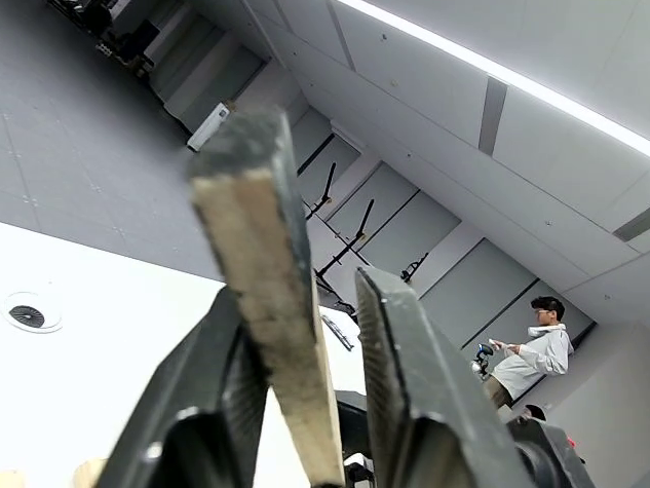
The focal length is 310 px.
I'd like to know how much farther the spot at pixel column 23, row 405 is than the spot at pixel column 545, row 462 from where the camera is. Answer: 8.1 centimeters
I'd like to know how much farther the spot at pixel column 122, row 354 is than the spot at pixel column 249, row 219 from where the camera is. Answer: 30.3 centimeters
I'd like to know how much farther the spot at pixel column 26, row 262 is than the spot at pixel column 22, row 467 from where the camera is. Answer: 14.3 centimeters
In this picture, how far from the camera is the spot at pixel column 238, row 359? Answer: 6.0 centimeters
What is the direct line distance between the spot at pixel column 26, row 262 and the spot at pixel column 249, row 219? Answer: 44.3 centimeters
